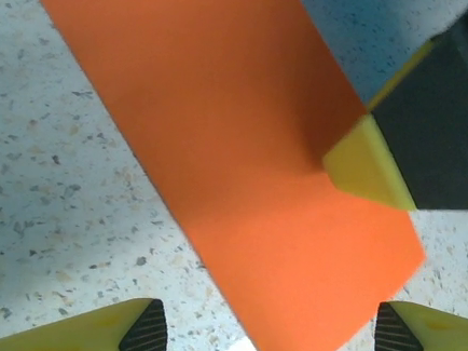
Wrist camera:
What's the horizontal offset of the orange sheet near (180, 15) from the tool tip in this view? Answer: left by 3.9 cm
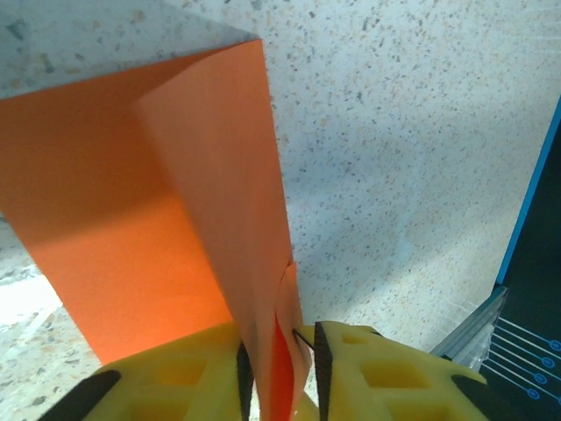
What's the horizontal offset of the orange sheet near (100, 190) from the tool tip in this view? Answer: left by 5.7 cm
